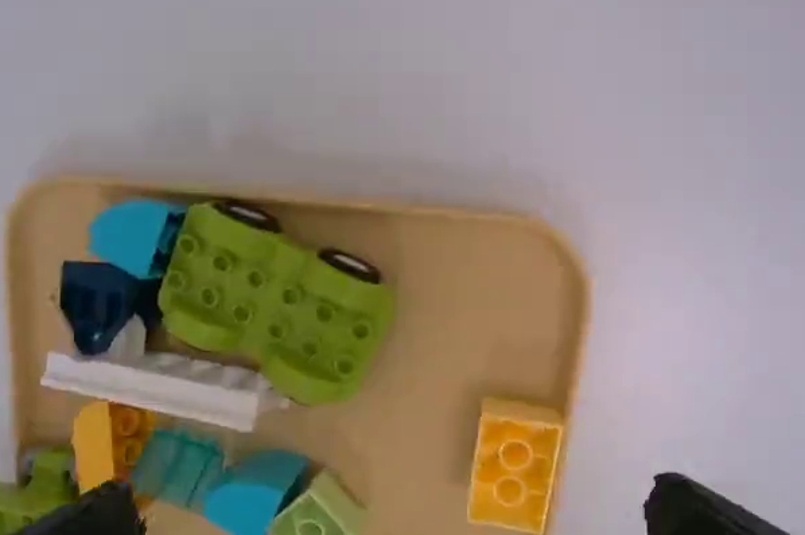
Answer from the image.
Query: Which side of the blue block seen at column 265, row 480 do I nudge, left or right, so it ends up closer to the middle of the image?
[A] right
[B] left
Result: B
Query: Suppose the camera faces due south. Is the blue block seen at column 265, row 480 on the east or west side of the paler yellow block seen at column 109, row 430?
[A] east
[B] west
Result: B
